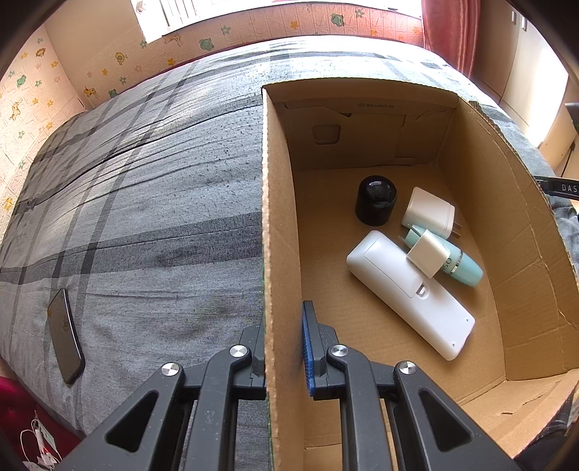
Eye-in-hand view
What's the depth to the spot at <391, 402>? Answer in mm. 61 mm
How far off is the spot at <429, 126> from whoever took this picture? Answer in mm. 188 mm
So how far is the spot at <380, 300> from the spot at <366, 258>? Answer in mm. 40 mm
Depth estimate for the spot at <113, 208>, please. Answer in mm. 284 mm
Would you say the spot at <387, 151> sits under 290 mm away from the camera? yes
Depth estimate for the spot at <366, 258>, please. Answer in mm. 174 mm
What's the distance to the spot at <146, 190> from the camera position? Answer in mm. 289 mm
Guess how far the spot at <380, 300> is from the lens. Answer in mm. 176 mm
